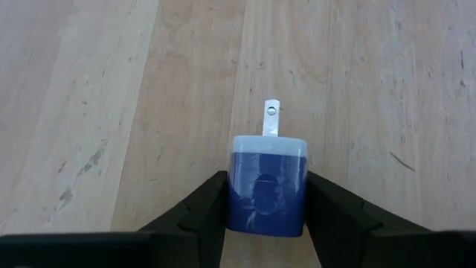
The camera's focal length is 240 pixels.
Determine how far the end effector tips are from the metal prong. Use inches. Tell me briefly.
About 1.2 inches straight-line.

